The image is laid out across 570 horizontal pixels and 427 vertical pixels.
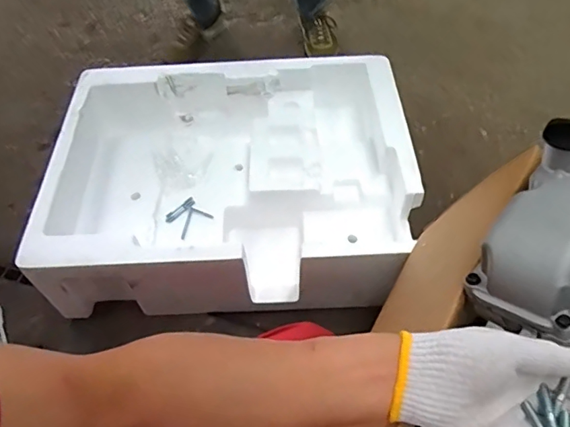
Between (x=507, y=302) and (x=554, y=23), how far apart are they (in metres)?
1.434

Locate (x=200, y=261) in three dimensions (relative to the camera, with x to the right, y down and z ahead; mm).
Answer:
(-146, 82, 830)

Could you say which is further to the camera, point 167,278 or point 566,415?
point 167,278

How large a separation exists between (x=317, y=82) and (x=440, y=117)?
0.400m

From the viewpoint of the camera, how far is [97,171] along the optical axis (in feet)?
3.488

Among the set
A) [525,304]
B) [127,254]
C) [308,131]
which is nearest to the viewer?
[525,304]

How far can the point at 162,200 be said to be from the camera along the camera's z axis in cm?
102.6

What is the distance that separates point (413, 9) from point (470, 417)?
60.83 inches

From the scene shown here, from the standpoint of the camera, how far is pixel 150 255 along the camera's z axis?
825 millimetres

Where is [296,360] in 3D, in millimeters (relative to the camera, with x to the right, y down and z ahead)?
(9, 117, 393)

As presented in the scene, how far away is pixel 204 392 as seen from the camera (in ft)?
1.232

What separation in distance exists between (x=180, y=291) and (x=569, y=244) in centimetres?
66.3

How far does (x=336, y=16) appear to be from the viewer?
5.285 feet

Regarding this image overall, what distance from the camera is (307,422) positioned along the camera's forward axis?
1.281ft

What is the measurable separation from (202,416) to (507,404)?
244mm

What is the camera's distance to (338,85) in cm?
113.8

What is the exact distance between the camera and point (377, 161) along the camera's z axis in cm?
102.1

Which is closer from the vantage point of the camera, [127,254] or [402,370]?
[402,370]

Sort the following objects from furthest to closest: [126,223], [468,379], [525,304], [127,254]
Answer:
[126,223]
[127,254]
[525,304]
[468,379]

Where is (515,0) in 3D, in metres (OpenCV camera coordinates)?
(0.758, -0.703, 1.590)

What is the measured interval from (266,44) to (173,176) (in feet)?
2.997

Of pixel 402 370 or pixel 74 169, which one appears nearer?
pixel 402 370

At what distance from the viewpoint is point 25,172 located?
1.351 meters
